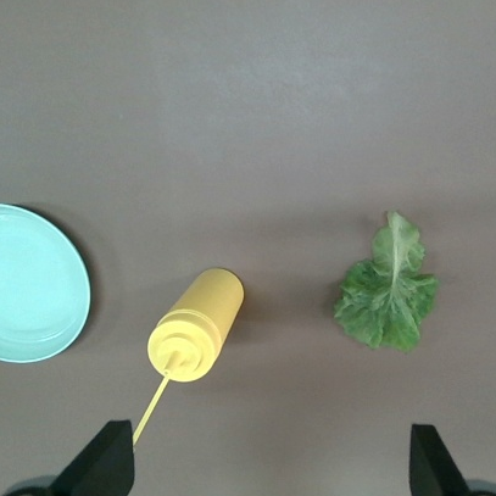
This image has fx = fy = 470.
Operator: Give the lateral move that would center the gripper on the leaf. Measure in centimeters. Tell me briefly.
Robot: For the leaf: 10.9 centimetres right.
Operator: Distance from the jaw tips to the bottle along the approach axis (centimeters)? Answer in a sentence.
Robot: I'd say 25.1 centimetres.
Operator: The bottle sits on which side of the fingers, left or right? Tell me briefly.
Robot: Left for the bottle.
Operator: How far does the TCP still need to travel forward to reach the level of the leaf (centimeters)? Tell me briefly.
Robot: Roughly 38.9 centimetres ahead of the tips.
